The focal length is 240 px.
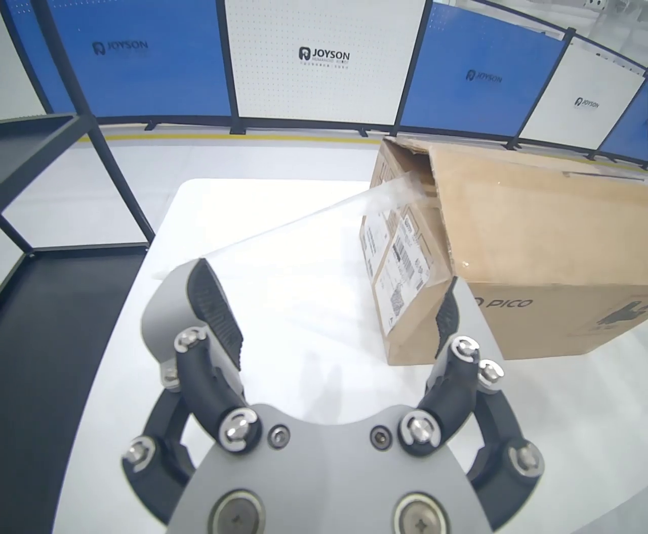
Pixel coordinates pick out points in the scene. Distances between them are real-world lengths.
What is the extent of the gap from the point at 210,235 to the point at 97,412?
0.867 ft

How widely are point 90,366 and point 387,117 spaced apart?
2708 millimetres

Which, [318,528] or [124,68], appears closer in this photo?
[318,528]

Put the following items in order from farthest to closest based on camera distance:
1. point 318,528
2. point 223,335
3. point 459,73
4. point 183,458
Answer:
point 459,73 → point 223,335 → point 183,458 → point 318,528

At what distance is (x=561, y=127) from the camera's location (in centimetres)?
257.8

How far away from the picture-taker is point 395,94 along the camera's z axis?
7.143ft

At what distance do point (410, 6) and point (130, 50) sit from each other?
2.131m

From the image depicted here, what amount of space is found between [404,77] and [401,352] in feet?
8.569

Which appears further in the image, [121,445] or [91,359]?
[91,359]

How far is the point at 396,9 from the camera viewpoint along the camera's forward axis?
170.8 cm

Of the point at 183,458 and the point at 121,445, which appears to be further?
the point at 121,445

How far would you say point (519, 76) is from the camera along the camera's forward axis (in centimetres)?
214.2

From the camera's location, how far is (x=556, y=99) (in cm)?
233.0

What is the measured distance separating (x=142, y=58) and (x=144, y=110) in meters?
0.391

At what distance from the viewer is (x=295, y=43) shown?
5.900ft

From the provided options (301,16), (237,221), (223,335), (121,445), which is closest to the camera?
(223,335)

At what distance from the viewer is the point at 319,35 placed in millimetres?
1781

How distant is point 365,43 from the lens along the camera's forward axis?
1.857 metres

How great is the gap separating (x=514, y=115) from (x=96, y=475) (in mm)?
3625

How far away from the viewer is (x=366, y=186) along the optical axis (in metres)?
0.539

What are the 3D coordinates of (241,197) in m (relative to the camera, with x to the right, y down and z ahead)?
(-0.172, -0.136, 0.466)

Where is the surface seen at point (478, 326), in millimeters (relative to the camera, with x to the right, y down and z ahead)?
(59, 24, 94)

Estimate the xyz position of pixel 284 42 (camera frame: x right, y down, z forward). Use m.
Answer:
(-0.353, -1.744, 1.785)
